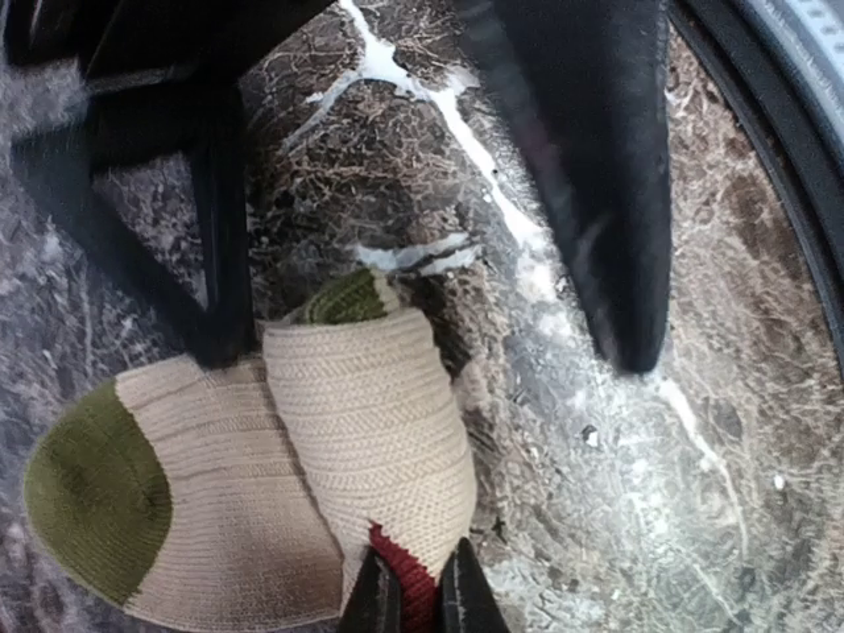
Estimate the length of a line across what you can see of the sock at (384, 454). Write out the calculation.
Physical span ≈ 3.3 cm
Opposite edges: (308, 481), (463, 427)
Apparent span = √((463 − 308)² + (481 − 427)²) = 164 px
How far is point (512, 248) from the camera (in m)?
0.118
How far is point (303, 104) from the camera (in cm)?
12.8
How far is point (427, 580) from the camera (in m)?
0.073
